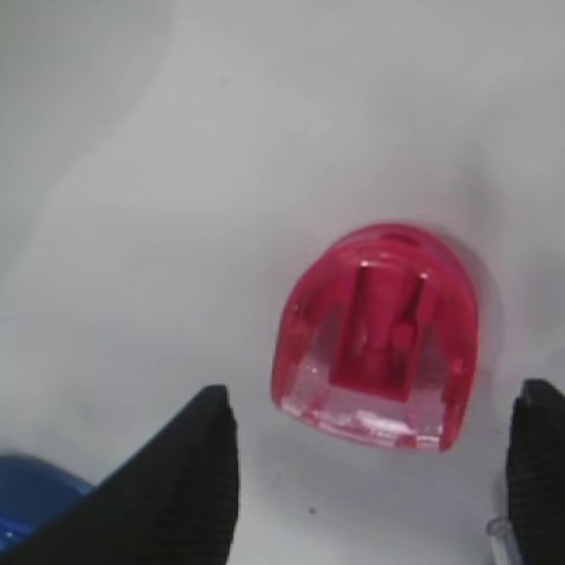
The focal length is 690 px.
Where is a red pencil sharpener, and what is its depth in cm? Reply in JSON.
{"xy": [376, 348], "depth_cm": 12.5}
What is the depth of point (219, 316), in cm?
14.6
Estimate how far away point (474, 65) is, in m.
0.126
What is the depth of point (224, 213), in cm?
14.1
